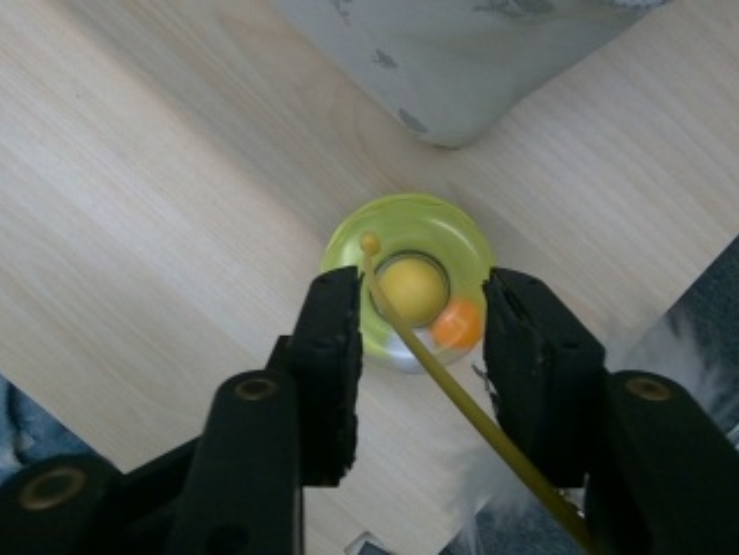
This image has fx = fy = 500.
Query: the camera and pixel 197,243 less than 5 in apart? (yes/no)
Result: No
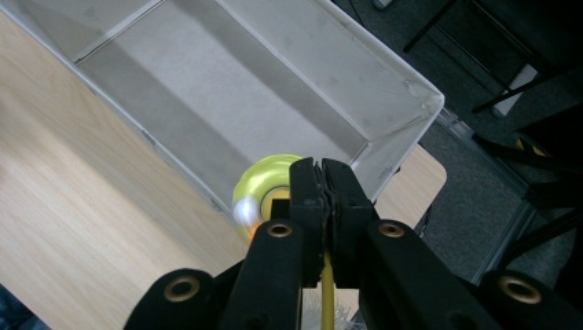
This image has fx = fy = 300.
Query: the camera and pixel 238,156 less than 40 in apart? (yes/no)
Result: Yes
